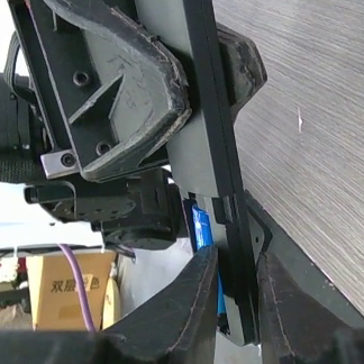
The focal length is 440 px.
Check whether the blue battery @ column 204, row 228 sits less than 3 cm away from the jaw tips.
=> yep
